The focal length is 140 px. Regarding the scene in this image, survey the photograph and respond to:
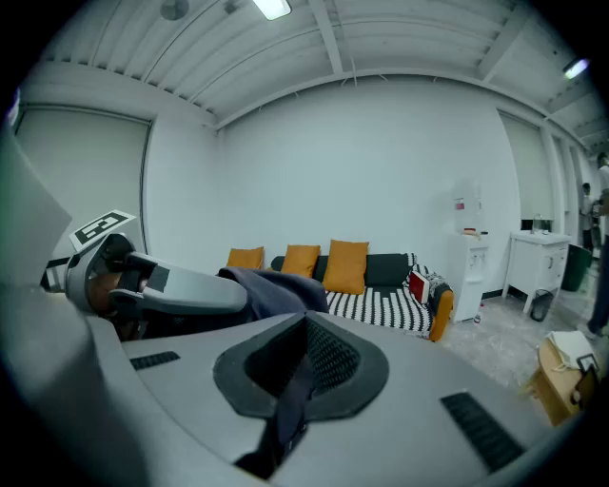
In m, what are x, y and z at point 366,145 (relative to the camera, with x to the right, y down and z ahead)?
(0.645, -1.028, 1.292)

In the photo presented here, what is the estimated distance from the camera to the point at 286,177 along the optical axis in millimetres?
1639

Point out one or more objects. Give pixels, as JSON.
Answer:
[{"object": "backpack", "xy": [271, 290]}, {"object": "dark strap", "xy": [290, 400]}]

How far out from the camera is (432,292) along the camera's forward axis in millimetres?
766

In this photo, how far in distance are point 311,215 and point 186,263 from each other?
1.72 metres

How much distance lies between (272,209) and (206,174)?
1237 mm

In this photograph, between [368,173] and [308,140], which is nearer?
[368,173]

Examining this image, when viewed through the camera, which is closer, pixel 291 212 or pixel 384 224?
pixel 384 224

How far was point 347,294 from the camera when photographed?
3.965ft

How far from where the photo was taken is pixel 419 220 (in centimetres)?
121.4

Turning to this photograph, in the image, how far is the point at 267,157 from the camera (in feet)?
5.55

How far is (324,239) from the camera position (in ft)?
5.14

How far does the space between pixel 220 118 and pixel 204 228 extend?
5.878 ft

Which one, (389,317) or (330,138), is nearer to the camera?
(389,317)

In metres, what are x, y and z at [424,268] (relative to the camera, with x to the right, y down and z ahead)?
(1.066, 0.243, 1.064)

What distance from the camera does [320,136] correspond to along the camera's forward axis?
1.44 m

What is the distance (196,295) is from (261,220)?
6.042ft

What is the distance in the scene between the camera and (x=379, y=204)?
52.79 inches
